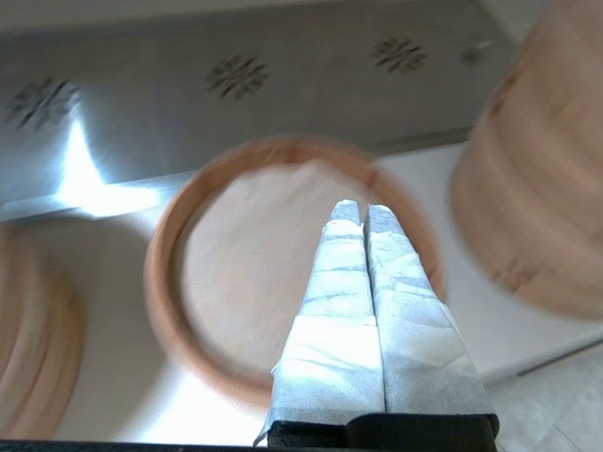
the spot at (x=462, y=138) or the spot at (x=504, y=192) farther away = the spot at (x=462, y=138)
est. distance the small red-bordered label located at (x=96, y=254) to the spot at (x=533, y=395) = small red-bordered label not visible
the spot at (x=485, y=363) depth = 39 centimeters
